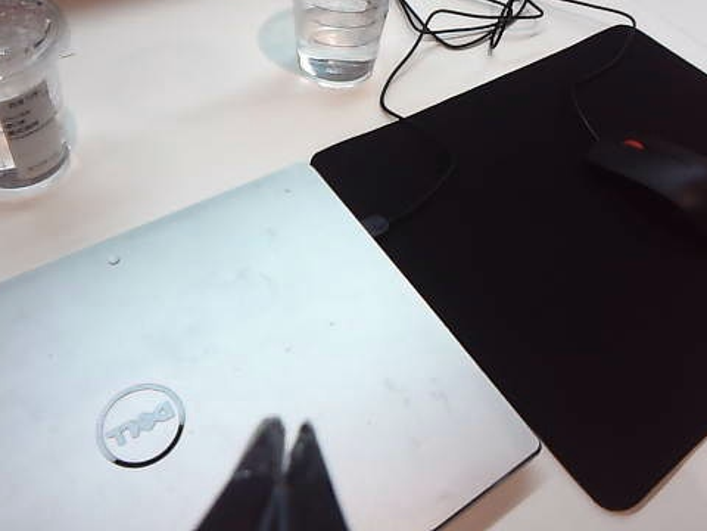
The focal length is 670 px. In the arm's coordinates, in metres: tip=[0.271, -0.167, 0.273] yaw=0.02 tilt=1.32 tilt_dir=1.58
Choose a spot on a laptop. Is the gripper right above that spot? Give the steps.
Laptop: at (95, 391)
Where the gripper would land: below the image
Gap right in the image ≈ -0.109 m
Gap up in the image ≈ 0.126 m
Image right, in the arm's axes = (cos(yaw), sin(yaw)) = (cos(0.02), sin(0.02)) = (1.000, 0.020)
Image up, in the arm's axes = (-sin(yaw), cos(yaw)) = (-0.020, 1.000)
Move = gap right × image right + gap up × image up = -0.109 × (1.000, 0.020) + 0.126 × (-0.020, 1.000) = (-0.112, 0.124) m
New position = tip + move = (0.271, -0.167) + (-0.112, 0.124) = (0.159, -0.043) m
Length of the move = √((-0.112)² + 0.124²) = 0.167 m
Lined up (within 0.02 m)? 0.167 ≥ 0.02, so no
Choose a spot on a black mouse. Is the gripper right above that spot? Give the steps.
Black mouse: at (703, 192)
Where the gripper would land: below the image
Gap right in the image ≈ 0.250 m
Gap up in the image ≈ 0.280 m
Image right, in the arm's axes = (cos(yaw), sin(yaw)) = (cos(0.02), sin(0.02)) = (1.000, 0.020)
Image up, in the arm's axes = (-sin(yaw), cos(yaw)) = (-0.020, 1.000)
Move = gap right × image right + gap up × image up = 0.250 × (1.000, 0.020) + 0.280 × (-0.020, 1.000) = (0.244, 0.285) m
New position = tip + move = (0.271, -0.167) + (0.244, 0.285) = (0.515, 0.118) m
Length of the move = √(0.244² + 0.285²) = 0.375 m
Lined up (within 0.02 m)? 0.375 ≥ 0.02, so no
